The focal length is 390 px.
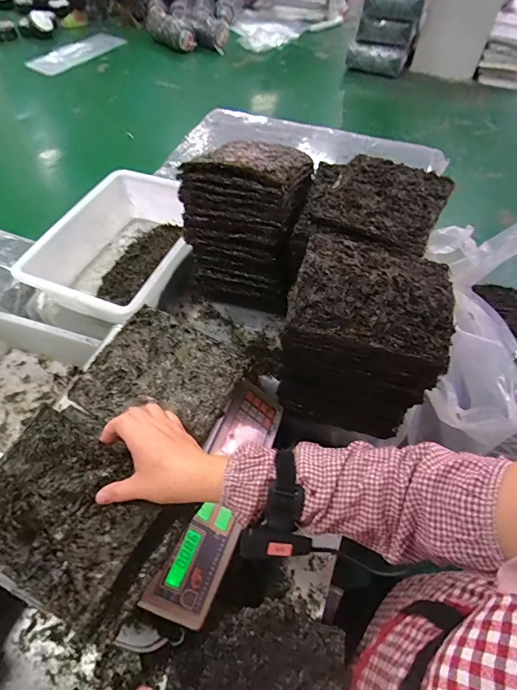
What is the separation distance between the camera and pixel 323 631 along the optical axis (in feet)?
1.742

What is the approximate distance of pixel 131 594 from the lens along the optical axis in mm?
414

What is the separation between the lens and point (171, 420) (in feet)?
1.548

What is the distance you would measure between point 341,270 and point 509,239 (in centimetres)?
80.6

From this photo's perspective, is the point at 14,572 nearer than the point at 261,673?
Yes

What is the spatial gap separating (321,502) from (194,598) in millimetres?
255

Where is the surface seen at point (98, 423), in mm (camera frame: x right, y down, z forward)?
(-208, 102, 510)

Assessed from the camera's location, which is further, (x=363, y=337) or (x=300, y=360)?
(x=300, y=360)

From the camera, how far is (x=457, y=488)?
1.064 ft

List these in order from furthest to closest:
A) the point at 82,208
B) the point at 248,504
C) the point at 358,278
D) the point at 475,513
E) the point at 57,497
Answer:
the point at 82,208 → the point at 358,278 → the point at 57,497 → the point at 248,504 → the point at 475,513

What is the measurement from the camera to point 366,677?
0.480m

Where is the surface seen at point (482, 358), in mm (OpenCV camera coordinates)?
(447, 27, 779)

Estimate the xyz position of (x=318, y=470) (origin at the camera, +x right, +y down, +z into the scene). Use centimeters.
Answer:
(6.0, 12.5, 39.2)

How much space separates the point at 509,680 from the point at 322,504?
0.176 meters

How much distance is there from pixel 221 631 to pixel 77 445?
31.6cm

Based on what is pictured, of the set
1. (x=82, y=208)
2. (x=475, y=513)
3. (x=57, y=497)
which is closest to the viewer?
(x=475, y=513)

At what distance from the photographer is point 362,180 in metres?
0.649

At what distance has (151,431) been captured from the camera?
0.430 metres

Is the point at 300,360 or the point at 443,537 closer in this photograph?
the point at 443,537

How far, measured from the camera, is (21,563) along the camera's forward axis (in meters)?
0.419

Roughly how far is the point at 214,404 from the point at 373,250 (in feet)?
0.991

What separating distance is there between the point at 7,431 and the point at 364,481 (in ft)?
2.474

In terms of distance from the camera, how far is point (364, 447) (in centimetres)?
41.4
